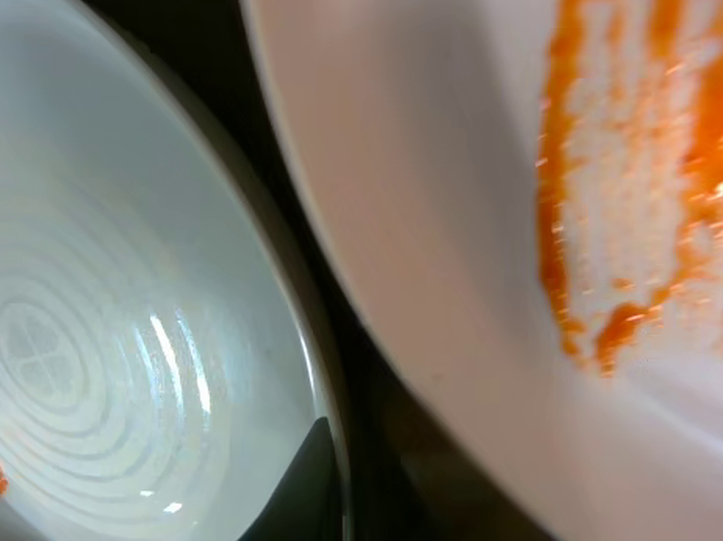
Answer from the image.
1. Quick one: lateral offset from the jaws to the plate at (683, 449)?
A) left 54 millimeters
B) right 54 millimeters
B
